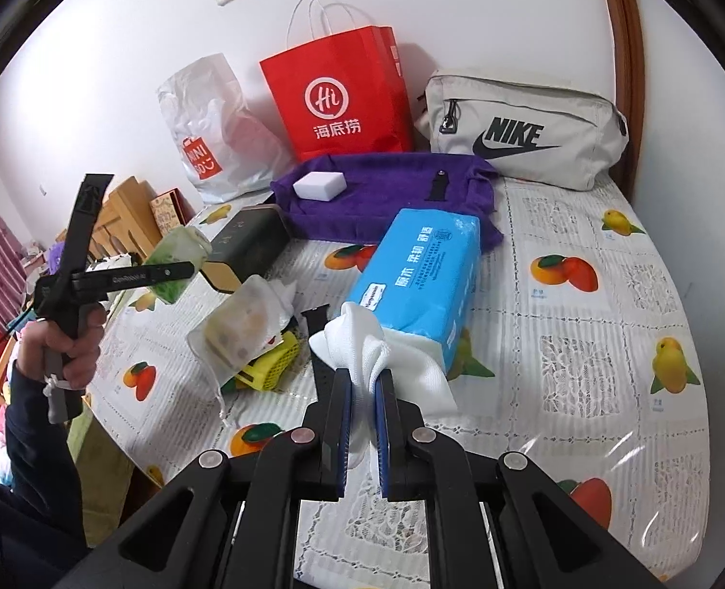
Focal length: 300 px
Depth reading at the white cloth at (x=356, y=340)? (in inches) -> 5 inches.
How far does the camera sit from the surface at (x=395, y=178)? (in inches) -> 19 inches.
does the surface at (x=145, y=351) sit closer to the lens than the surface at (x=172, y=403) does
Write 1 for yes and 0 for no. -> 0
Which is nearer to the camera, would you say: the surface at (x=196, y=296) or the surface at (x=187, y=396)? -> The surface at (x=187, y=396).
How far from the surface at (x=392, y=274) is the white cloth at (x=356, y=340)? (in inches) -> 5 inches.
Which of these two is further from the camera: the surface at (x=575, y=134), the surface at (x=392, y=274)? -> The surface at (x=575, y=134).
